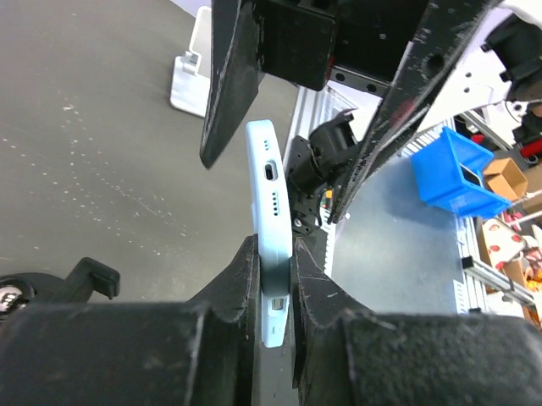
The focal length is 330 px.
**Question:** Does pixel column 118, row 102 appear closer to the camera than pixel column 59, row 198 in this picture?
**Answer:** Nope.

**Question:** the depth at pixel column 463, row 287? Say it as you would aloud.
**Answer:** Seventy-five centimetres.

**Question:** Distance of pixel column 71, row 214 from the lens? Say it as you would aloud.
**Answer:** Thirty-seven centimetres.

**Question:** If I'm looking through this camera, how far away is pixel column 104, row 297? Say it as you would aloud.
**Answer:** Thirty-six centimetres.

**Question:** Quick one: depth of pixel column 99, row 170? Say it as you would aloud.
**Answer:** Forty-one centimetres.

**Question:** What is the depth value of pixel column 80, row 58? Say it as you would aloud.
**Answer:** Forty-six centimetres.

